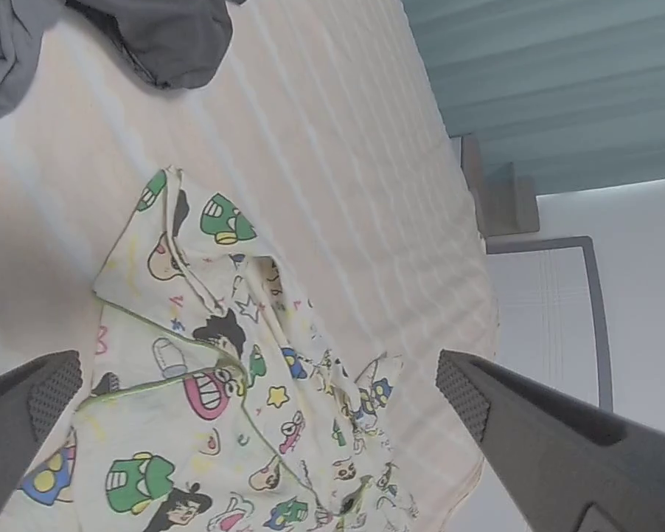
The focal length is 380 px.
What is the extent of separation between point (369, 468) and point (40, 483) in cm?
45.1

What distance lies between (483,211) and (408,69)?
0.914 metres

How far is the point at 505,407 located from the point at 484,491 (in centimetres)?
115.8

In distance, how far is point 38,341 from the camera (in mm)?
182

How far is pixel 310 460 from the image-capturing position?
17.04 inches

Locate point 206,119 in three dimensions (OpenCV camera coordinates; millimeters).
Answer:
(-105, -121, 293)

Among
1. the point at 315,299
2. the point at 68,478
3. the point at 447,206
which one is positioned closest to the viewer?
the point at 68,478

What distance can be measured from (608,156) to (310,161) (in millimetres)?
1637

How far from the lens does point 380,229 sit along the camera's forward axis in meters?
0.621

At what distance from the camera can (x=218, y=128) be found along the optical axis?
1.003 feet

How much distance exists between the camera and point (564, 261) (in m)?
1.394

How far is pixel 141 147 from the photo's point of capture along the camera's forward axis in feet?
0.782

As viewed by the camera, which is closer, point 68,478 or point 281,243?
point 68,478

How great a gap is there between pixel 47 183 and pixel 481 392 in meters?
0.231

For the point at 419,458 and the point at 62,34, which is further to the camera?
the point at 419,458

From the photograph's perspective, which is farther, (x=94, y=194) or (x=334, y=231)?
(x=334, y=231)

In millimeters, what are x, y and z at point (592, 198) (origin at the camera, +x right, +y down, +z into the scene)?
(1150, -235, 1541)

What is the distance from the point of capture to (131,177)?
233mm

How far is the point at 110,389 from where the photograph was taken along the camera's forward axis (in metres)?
0.223

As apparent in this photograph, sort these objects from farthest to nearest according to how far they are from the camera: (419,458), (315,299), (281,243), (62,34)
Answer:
(419,458) > (315,299) > (281,243) > (62,34)

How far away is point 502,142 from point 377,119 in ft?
3.865

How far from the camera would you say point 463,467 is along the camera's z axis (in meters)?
0.819

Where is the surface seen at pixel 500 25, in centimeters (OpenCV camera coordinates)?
(65.0, -82.2, 117.6)
